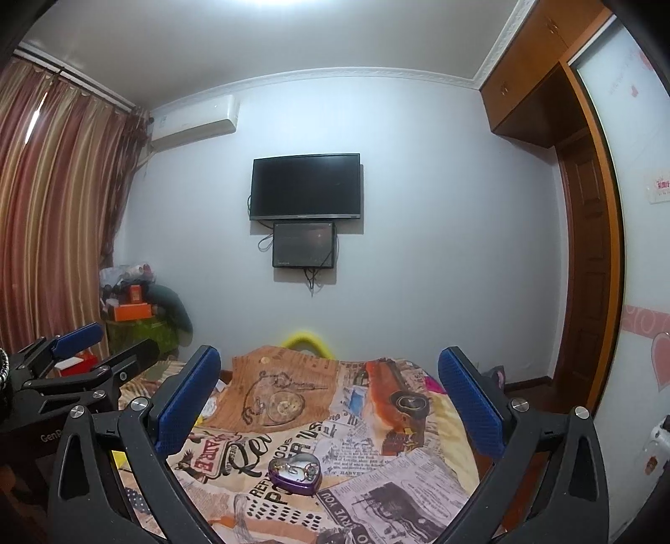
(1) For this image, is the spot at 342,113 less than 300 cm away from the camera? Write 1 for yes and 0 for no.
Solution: 1
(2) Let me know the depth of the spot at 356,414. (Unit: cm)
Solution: 71.9 cm.
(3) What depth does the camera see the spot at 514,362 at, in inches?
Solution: I'd say 60.7 in.
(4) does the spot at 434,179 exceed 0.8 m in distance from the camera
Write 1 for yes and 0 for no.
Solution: 1
